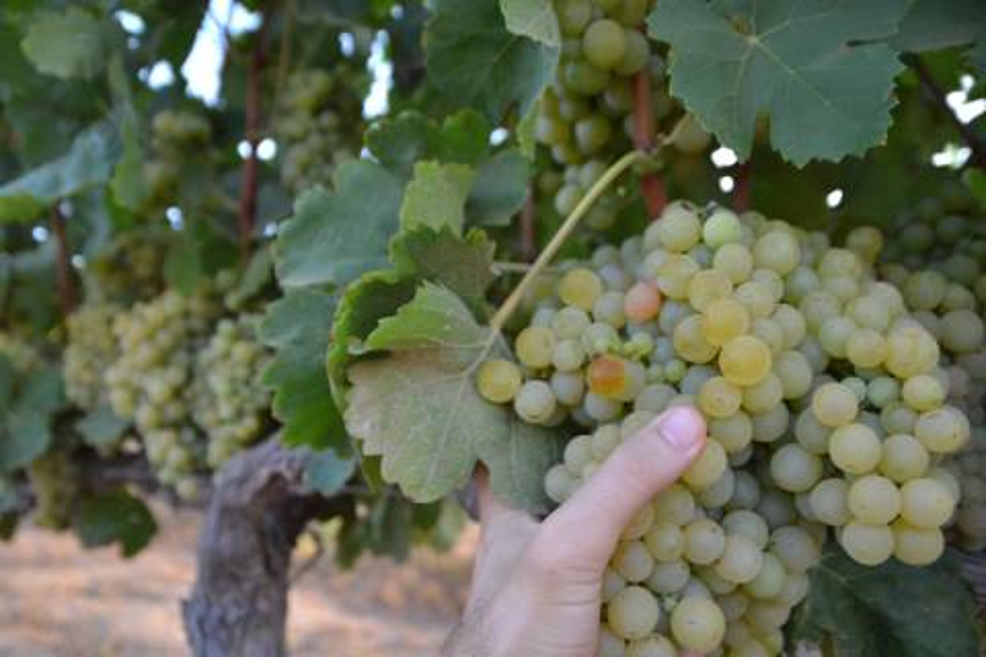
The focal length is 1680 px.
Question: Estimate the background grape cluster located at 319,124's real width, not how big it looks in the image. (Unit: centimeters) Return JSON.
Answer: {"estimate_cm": 8}

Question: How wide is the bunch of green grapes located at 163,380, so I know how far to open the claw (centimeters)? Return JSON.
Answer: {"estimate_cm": 8}

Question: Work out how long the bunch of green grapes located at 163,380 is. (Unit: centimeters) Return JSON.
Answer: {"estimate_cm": 19}

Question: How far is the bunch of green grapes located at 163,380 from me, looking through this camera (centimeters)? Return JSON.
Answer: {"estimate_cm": 164}

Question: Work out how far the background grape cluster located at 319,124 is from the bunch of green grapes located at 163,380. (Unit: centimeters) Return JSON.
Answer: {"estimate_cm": 29}

